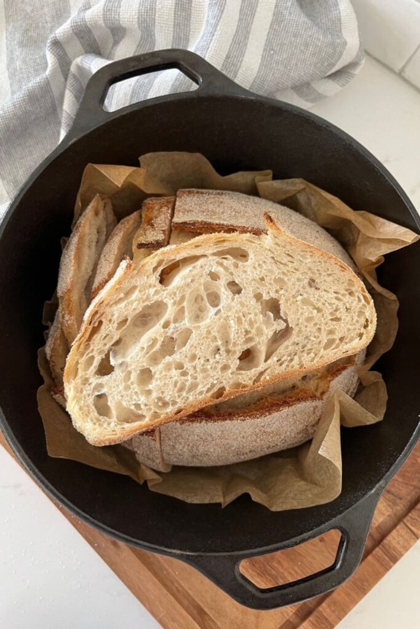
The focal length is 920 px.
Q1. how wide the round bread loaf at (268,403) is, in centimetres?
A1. 17.2 cm

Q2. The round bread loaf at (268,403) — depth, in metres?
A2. 0.592 m

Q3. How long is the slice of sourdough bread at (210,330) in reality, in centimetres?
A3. 19.0 cm

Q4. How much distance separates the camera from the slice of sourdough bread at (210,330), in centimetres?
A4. 55.4 cm

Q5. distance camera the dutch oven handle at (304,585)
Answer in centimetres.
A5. 55.9 cm

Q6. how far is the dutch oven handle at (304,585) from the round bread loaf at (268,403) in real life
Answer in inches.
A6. 4.5 in

